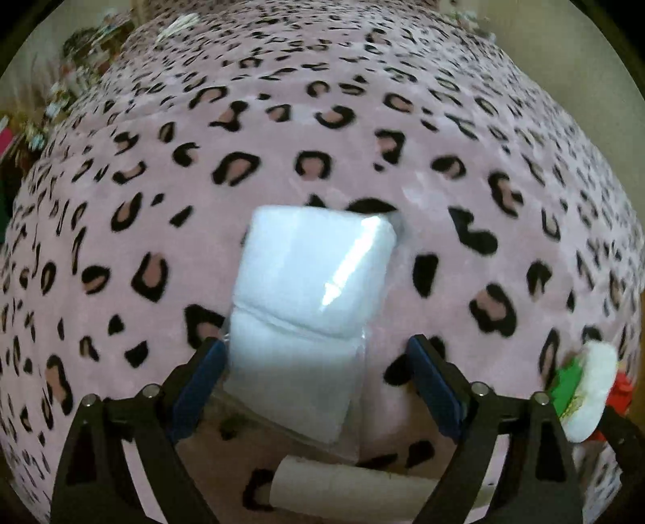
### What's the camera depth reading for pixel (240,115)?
Its depth is about 17.0 centimetres.

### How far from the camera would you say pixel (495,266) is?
The depth is 12.0 centimetres.

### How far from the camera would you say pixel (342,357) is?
About 8.9 centimetres.

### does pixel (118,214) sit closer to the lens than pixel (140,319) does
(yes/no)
No.

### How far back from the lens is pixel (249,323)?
It's about 9.5 centimetres away.

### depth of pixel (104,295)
Close to 11.6 centimetres.

